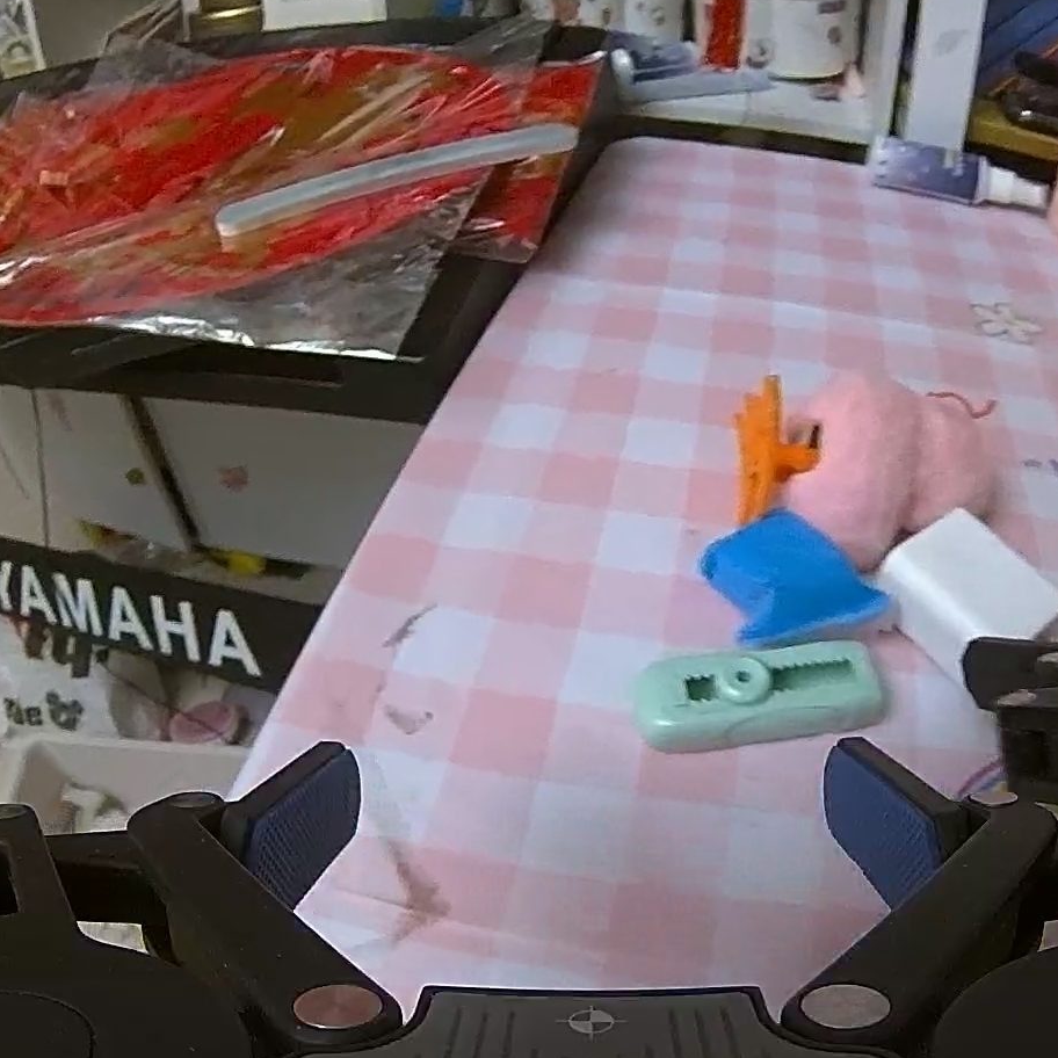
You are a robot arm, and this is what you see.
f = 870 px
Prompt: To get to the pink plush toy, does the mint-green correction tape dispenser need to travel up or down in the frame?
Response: up

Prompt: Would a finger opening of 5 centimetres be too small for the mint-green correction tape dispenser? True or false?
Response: False.

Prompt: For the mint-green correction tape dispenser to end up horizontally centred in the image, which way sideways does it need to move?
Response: left

